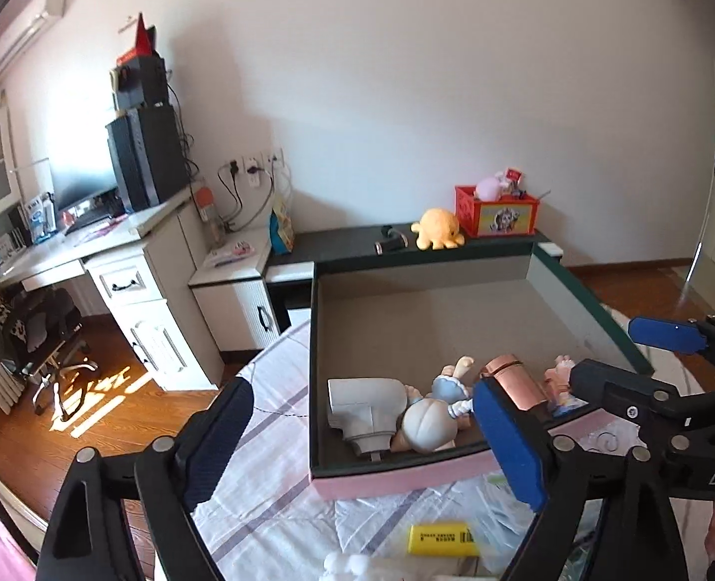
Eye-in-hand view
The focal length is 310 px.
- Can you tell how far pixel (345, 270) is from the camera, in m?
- 0.341 meters
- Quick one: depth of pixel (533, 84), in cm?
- 100.0 centimeters
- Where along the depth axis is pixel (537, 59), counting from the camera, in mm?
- 927 millimeters
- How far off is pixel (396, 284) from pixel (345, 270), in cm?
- 6.3 centimeters
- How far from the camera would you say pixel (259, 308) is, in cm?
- 107.9 centimeters
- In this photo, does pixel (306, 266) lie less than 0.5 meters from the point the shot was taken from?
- nope
